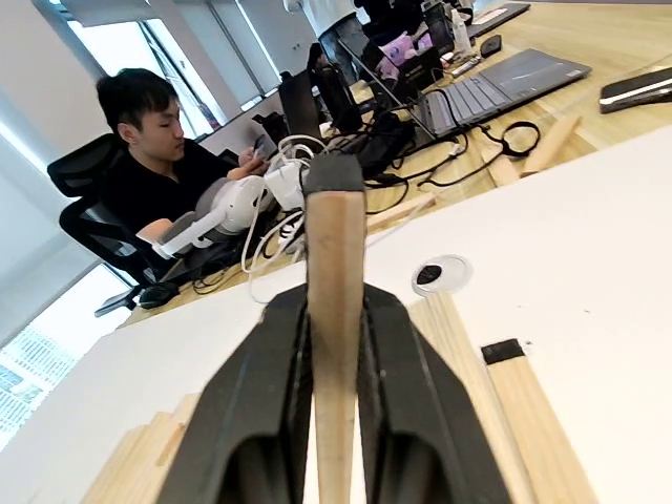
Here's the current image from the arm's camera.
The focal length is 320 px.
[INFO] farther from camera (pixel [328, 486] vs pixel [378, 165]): Pixel [378, 165].
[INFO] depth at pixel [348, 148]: 0.775 m.
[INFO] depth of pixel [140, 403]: 0.411 m.
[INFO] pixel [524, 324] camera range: 0.227 m.
